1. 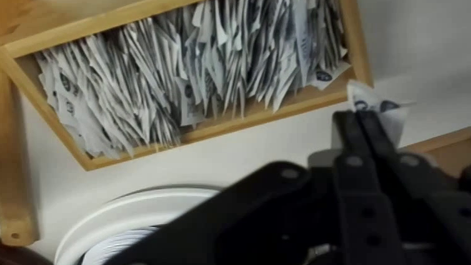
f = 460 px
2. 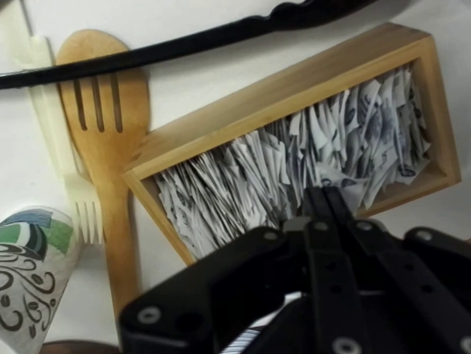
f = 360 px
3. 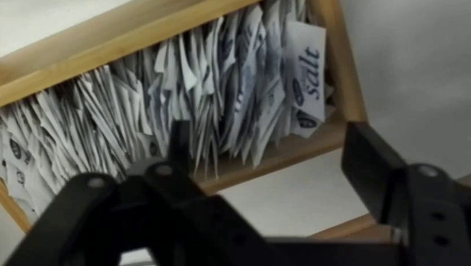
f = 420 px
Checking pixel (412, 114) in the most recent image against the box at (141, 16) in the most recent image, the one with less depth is the box at (141, 16) in the most recent image.
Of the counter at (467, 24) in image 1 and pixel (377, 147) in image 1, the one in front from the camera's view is pixel (377, 147) in image 1.
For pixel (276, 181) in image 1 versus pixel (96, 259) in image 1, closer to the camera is pixel (276, 181) in image 1.
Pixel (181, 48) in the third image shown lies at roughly 17.4 cm from the camera.
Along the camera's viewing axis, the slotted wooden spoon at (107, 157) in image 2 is 26.1 cm out.
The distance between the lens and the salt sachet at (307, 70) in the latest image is 17.8 cm.
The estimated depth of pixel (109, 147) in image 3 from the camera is 17.6 cm.
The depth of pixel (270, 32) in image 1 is 22.6 cm.
